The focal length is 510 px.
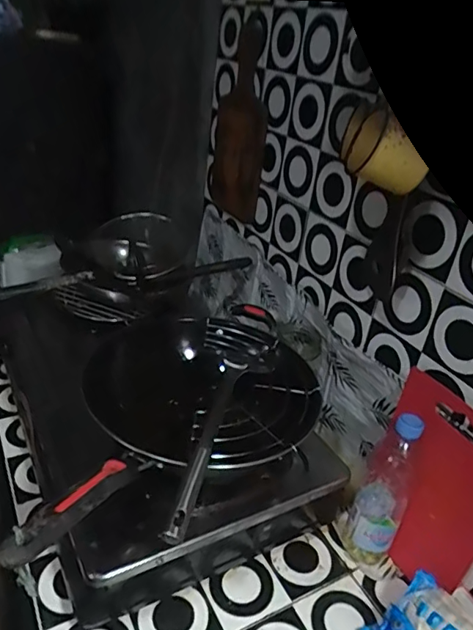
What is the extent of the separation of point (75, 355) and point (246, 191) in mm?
491

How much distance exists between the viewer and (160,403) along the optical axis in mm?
768

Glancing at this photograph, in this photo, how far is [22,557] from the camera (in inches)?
15.13

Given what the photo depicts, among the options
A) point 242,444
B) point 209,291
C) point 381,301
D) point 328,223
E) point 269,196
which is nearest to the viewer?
point 242,444

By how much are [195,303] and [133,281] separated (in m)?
0.34

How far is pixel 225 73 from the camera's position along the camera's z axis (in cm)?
113.4

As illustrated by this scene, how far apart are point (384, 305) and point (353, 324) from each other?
3.80 inches

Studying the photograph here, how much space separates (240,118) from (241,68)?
9.7cm

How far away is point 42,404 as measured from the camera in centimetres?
100.3

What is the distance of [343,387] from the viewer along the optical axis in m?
0.87

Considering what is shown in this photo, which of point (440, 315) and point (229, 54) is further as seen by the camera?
point (229, 54)

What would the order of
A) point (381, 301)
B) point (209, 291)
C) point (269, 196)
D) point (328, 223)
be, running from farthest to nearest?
point (209, 291) → point (269, 196) → point (328, 223) → point (381, 301)

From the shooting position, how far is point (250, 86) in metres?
1.03

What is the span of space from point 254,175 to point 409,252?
0.45 meters

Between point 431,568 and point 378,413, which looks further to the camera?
point 378,413

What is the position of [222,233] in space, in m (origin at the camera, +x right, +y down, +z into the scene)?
(-0.034, -0.198, 1.232)

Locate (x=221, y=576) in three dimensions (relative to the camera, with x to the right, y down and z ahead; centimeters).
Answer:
(-2.0, 35.7, 69.1)

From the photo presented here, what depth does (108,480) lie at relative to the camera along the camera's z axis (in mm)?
487

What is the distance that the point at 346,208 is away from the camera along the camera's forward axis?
32.21 inches

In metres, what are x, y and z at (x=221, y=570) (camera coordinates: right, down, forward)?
(-0.020, 0.344, 0.682)

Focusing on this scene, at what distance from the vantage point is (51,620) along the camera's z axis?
2.045 feet

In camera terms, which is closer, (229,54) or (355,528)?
(355,528)

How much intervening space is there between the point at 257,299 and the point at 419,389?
0.48m
